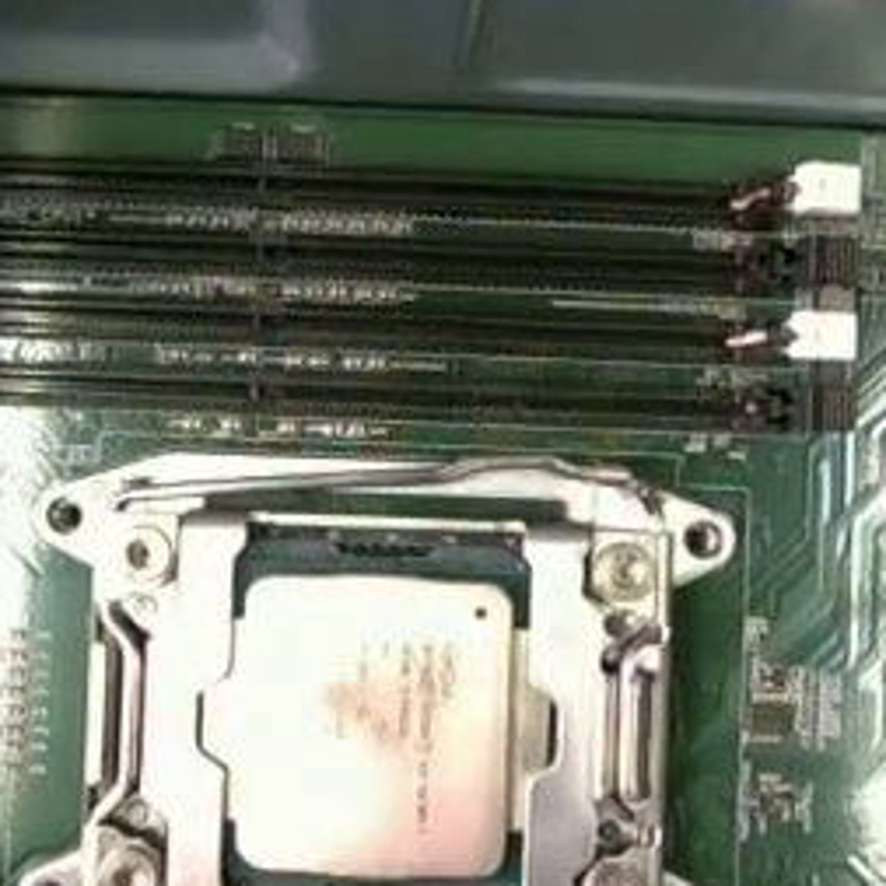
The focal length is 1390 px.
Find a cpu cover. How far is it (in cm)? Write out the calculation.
Pixel: (621, 723)
Edges: (89, 712), (667, 724)
Apparent span = √((667 - 89)² + (724 - 712)²) = 578 px
Real span ≈ 8.3 cm
Distance from the camera = focal length × real span / apparent span = 1390 × 8.3 / 578 = 20.0 cm
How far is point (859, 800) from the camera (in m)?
0.20
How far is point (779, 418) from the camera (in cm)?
19.7
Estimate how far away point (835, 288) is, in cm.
19.3
